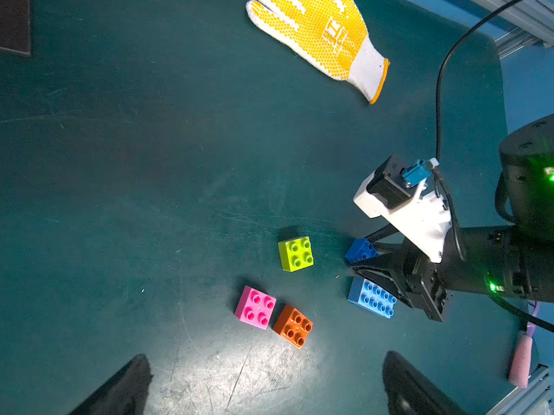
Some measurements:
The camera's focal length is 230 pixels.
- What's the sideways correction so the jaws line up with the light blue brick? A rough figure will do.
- right: 5 in
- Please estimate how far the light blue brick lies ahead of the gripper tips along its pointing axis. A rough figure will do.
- approximately 6 in
